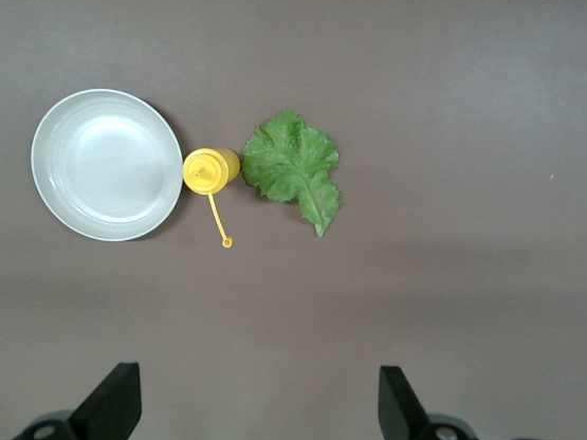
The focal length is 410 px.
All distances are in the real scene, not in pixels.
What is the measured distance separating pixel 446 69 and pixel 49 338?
27.09 inches

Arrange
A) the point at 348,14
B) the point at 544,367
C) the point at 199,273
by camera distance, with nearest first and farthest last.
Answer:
the point at 348,14 → the point at 199,273 → the point at 544,367

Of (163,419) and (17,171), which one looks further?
(163,419)

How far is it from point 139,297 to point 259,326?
18.2 cm

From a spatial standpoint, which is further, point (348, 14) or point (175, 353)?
point (175, 353)

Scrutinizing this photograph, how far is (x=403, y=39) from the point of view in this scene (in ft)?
1.746

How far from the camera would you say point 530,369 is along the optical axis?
631 mm

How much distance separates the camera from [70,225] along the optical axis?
55.2 centimetres

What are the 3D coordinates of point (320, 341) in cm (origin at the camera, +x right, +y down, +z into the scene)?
(4.1, 18.3, 61.5)

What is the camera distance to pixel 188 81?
0.538m

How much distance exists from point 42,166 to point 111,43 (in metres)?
0.185

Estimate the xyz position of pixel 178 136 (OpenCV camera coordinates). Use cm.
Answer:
(-15.6, -11.2, 55.2)

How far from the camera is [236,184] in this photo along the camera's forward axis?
56.7 centimetres

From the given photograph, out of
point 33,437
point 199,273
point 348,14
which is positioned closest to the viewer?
point 33,437

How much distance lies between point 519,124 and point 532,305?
268 mm

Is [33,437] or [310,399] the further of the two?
[310,399]

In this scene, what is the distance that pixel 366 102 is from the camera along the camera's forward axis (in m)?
0.547

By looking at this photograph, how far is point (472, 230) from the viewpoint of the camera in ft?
1.917

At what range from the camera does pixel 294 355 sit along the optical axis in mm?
619

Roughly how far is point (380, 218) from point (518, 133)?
0.219 m

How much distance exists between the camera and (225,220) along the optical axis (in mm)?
576

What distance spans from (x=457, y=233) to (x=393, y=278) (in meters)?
0.111

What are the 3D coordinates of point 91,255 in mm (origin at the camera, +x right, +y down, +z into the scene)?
(-291, 51, 583)
